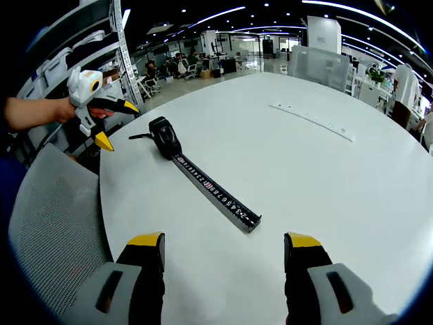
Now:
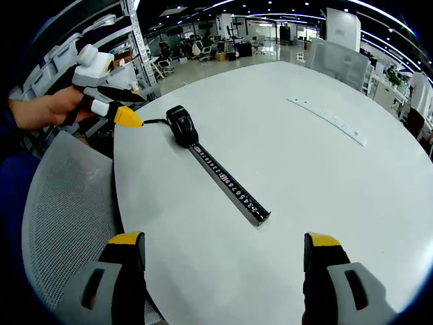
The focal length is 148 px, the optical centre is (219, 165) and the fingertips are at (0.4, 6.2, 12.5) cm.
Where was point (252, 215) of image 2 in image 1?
[241, 222]
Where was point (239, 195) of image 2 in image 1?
[226, 202]
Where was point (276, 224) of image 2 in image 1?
[267, 229]
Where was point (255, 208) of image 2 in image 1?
[244, 213]
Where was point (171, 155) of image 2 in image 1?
[155, 168]
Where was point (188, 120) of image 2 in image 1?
[170, 130]
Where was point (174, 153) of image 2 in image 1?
[158, 166]
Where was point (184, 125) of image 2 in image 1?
[166, 135]
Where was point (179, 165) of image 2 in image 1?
[163, 176]
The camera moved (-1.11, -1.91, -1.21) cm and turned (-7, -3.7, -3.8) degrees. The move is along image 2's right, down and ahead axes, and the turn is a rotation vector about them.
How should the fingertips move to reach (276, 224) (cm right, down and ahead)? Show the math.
Match in image 1: (267, 229)
Lens distortion: large, but it mostly cancels out here
Without the rotation = (267, 229) rotated by (7, 3.7, 3.8) degrees = (272, 213)
Disparity in y = 213 - 224 = -11 px
Pixels from centre = 213 - 165 = 48 px
Depth = (focal length · move down - pixels from centre · move ahead) / disparity = (148 · (-1.91) - 48 · (-1.21)) / (-11) = (-282.68 - (-58.08)) / (-11) = -224.6 / (-11) = 20.4 cm
Right of the camera ≈ 8.7 cm
Down from the camera ≈ 9.2 cm
Offset = (right, down, depth) - fingertips = (8.7, 9.2, 20.4) - (0.4, 6.2, 12.5) = (8.3, 3.0, 7.9) cm
Between the fingers? no
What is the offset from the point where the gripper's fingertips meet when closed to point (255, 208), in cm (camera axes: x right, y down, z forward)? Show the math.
Match in image 1: (244, 213)
Lens distortion: small
Without the rotation = (244, 213) rotated by (7, 3.7, 3.8) degrees = (250, 196)
Disparity in y = 196 - 208 = -12 px
Pixels from centre = 196 - 165 = 31 px
Depth = (focal length · move down - pixels from centre · move ahead) / disparity = (148 · (-1.91) - 31 · (-1.21)) / (-12) = (-282.68 - (-37.51)) / (-12) = -245.17 / (-12) = 20.4 cm
Right of the camera ≈ 5.2 cm
Down from the camera ≈ 6.2 cm
Offset = (right, down, depth) - fingertips = (5.2, 6.2, 20.4) - (0.4, 6.2, 12.5) = (4.8, 0.0, 7.9) cm
Between the fingers? no
